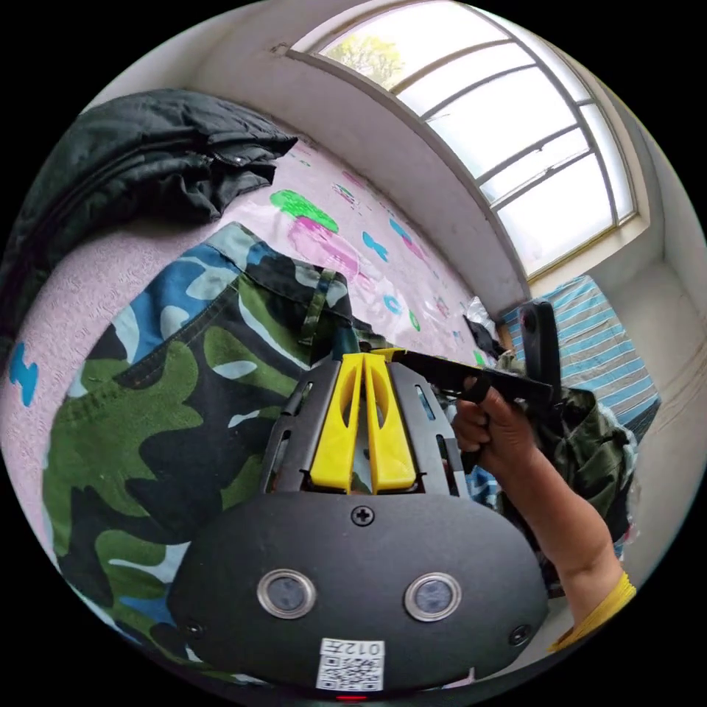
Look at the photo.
In this image, the depth of the surface at 379,335 is roughly 32.9 cm.
The distance from the camera to the surface at 322,417 is 8.2 cm.
The depth at the surface at 292,255 is 29.0 cm.
The distance from the surface at 319,410 to the surface at 305,317 is 15.7 cm.
